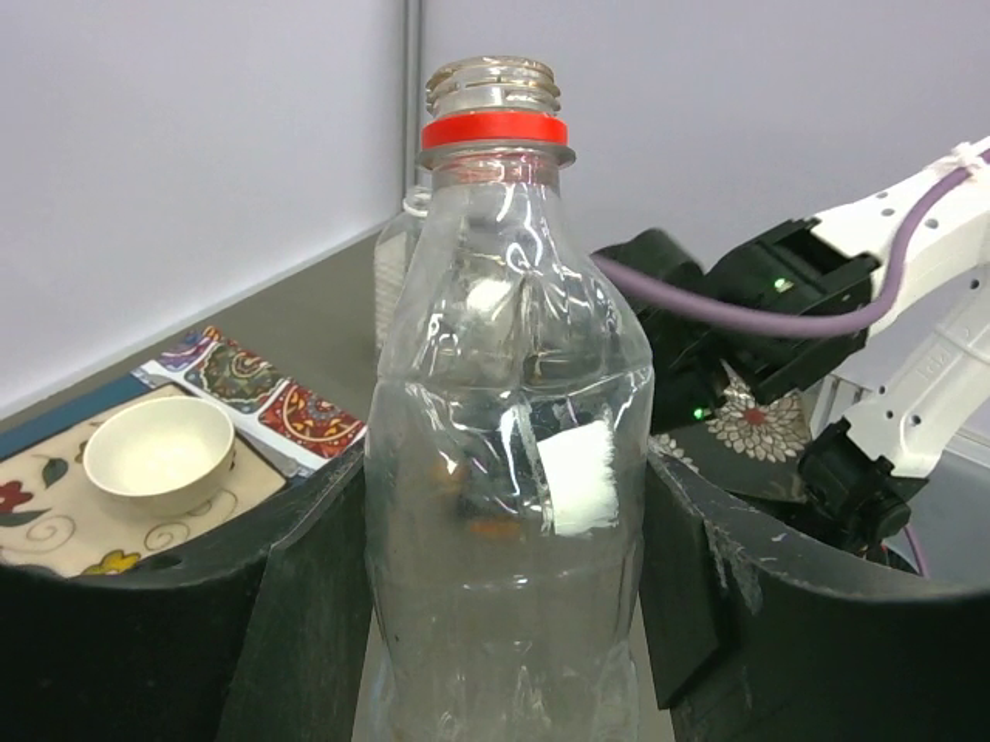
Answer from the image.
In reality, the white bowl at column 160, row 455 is 12 centimetres wide.
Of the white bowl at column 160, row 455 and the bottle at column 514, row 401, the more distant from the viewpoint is the white bowl.
